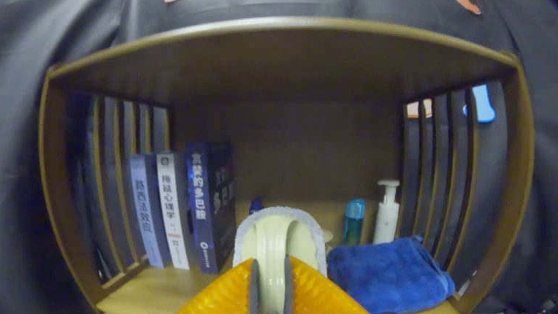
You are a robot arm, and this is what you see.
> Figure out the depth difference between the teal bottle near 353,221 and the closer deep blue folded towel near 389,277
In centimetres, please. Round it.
About 15 cm
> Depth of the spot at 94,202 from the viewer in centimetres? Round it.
About 53 cm
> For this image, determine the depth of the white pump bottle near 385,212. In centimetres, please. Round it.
About 42 cm
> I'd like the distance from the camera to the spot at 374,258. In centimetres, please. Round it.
About 33 cm
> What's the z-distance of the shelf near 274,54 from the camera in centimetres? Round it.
About 22 cm
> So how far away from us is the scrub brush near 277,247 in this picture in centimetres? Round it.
About 14 cm
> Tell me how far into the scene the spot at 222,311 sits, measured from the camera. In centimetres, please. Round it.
About 8 cm
